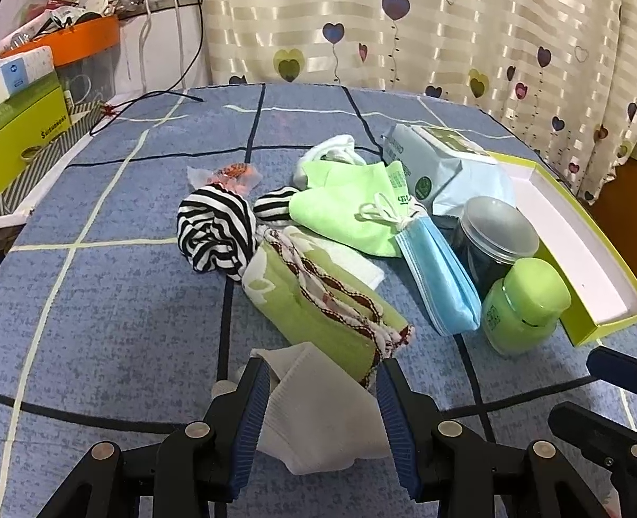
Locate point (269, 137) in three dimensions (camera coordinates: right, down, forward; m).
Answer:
(-0.064, -0.162, 0.409)

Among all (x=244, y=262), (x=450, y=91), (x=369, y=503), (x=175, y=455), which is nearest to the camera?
(x=175, y=455)

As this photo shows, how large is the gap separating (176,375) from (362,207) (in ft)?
0.581

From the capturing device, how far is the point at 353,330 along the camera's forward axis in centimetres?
17.0

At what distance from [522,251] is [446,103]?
22.27 inches

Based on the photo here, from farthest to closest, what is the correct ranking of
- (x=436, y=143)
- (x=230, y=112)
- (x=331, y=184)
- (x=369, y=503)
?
1. (x=230, y=112)
2. (x=436, y=143)
3. (x=331, y=184)
4. (x=369, y=503)

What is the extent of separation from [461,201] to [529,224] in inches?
2.58

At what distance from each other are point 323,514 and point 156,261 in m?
0.221

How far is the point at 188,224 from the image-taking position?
23.3 cm

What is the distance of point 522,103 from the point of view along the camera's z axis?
72.8 cm

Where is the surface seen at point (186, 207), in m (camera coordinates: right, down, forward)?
(-0.103, -0.041, 0.239)

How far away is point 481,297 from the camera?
0.236 m

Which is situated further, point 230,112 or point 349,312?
point 230,112

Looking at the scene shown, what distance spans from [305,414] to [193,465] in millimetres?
77

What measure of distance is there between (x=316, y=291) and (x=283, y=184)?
0.599 ft

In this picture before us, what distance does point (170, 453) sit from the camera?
64 mm

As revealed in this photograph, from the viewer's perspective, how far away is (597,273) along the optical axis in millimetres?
290

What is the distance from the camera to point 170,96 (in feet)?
1.776

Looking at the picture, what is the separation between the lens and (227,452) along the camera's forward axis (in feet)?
0.225

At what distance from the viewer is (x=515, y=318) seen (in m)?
0.189

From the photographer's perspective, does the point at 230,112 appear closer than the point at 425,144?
No

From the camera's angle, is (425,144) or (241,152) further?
(241,152)

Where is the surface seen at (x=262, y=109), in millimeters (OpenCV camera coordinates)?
(-89, -242, 484)
